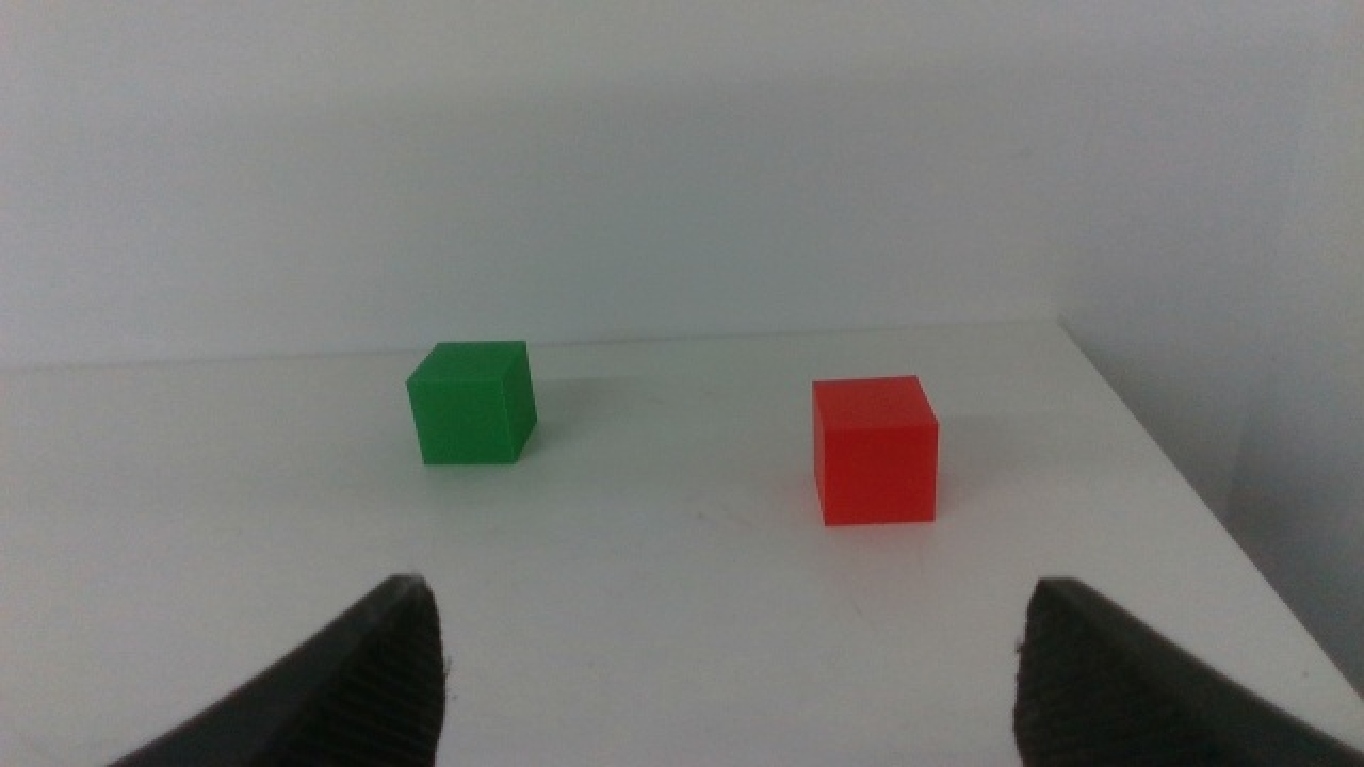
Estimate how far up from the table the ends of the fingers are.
17.2cm
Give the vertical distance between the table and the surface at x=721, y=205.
9.4cm
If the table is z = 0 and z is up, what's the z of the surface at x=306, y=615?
0.0cm
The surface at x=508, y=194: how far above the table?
10.9cm
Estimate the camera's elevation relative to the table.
25.2cm
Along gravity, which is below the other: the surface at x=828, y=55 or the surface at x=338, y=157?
the surface at x=338, y=157
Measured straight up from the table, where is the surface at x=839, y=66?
17.5cm
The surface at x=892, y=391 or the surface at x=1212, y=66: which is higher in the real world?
the surface at x=1212, y=66
